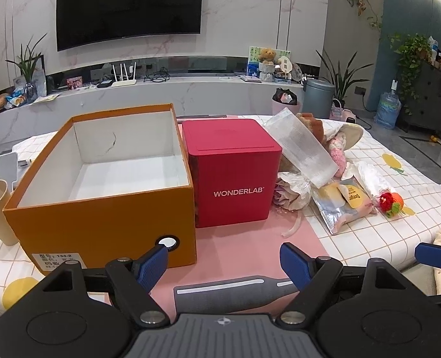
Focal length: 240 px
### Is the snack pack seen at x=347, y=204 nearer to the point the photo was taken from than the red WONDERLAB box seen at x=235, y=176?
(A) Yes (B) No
(B)

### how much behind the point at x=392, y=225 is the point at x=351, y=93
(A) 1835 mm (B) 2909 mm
(A)

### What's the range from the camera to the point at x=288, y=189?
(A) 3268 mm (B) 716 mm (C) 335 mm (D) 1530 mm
(C)

